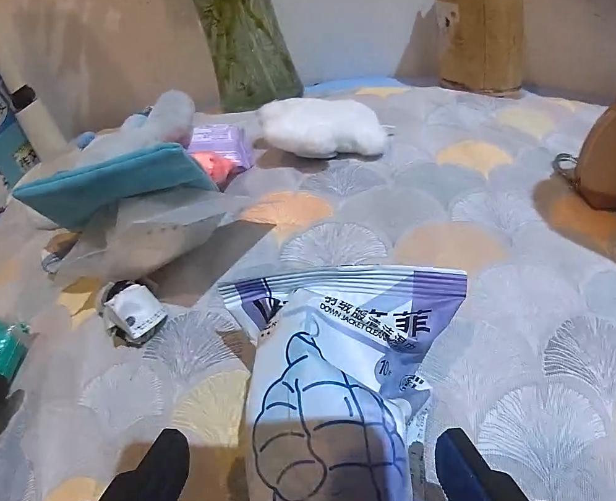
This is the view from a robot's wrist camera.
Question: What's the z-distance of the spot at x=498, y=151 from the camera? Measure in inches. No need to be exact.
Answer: 10 inches

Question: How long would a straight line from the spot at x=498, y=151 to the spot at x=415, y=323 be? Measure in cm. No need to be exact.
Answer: 20 centimetres

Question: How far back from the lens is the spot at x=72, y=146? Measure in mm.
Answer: 445 millimetres

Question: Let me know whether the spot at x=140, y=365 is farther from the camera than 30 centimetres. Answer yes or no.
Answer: no

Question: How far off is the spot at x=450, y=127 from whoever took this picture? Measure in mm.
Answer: 292 millimetres

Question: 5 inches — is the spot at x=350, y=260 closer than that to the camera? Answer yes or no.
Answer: no

